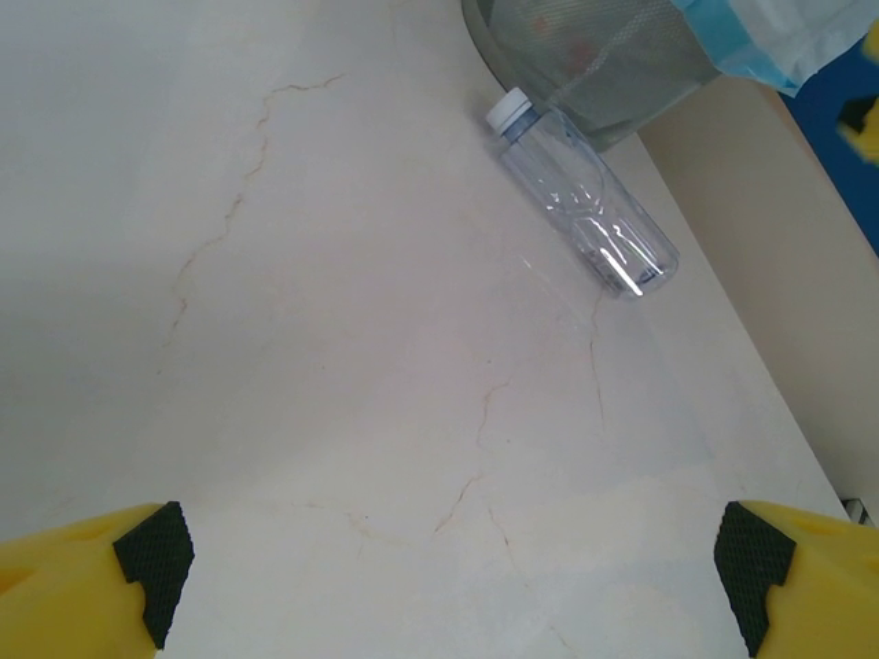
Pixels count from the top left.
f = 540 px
In the pointing direction, the distance still to close between the jaws and the bin at (604, 70) is 40.5 centimeters.
Measured against the claw, the bin at (604, 70) lies right.
The TCP, moving up or down in the tool frame to center on the bin at (604, 70), needs to go 7.2 centimeters up.
